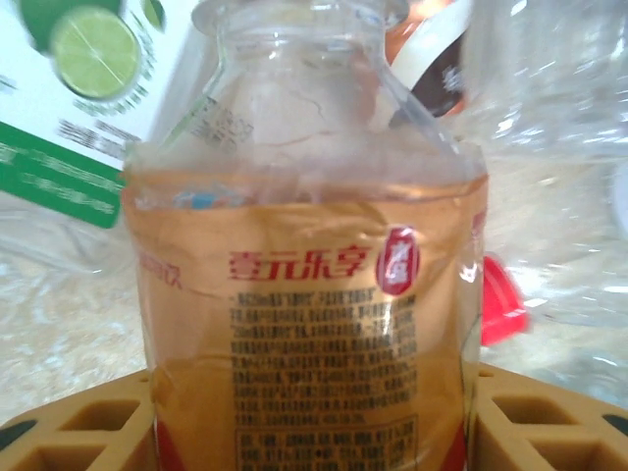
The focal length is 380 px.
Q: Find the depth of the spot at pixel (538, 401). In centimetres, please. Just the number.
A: 6.9
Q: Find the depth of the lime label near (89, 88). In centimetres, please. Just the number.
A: 10.4
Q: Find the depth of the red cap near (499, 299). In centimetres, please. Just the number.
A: 13.4
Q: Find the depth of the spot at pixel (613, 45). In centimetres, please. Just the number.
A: 15.7
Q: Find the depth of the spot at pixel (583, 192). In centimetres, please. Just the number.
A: 16.8
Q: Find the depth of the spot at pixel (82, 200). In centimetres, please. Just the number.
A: 10.8
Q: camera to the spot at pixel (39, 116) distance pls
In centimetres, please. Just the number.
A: 10.3
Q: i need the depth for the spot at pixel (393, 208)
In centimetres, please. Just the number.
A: 4.8
